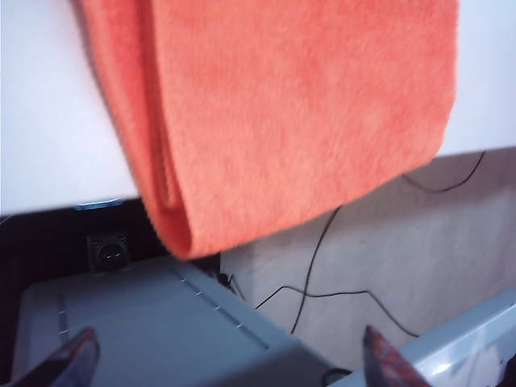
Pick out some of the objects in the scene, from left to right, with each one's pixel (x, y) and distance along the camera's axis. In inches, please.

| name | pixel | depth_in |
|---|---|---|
| small black camera | [107, 251] | 28.7 |
| gray metal box | [160, 322] | 21.5 |
| orange cloth | [237, 122] | 5.2 |

